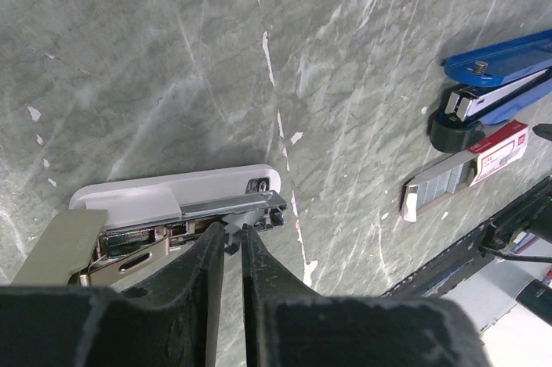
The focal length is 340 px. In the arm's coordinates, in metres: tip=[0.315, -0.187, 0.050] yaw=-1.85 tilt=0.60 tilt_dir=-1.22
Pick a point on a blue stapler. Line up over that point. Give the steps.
Blue stapler: pixel (510, 72)
Going straight down, the gripper lands at: (218, 211)
Offset right in the image: about 0.192 m
Offset up in the image: about 0.049 m
Image right, in the arm's axes = (cos(yaw), sin(yaw)) = (cos(-1.85), sin(-1.85)) = (-0.276, -0.961)
Image up, in the arm's axes = (-sin(yaw), cos(yaw)) = (0.961, -0.276)
Move = offset right * image right + offset up * image up = 0.192 * (-0.276, -0.961) + 0.049 * (0.961, -0.276) = (-0.006, -0.198) m
New position = tip + move = (0.315, -0.187) + (-0.006, -0.198) = (0.309, -0.385) m
Distance to move = sqrt((-0.006)^2 + (-0.198)^2) = 0.198 m
Lined up already (within 0.02 m)? 0.198 >= 0.02, so no
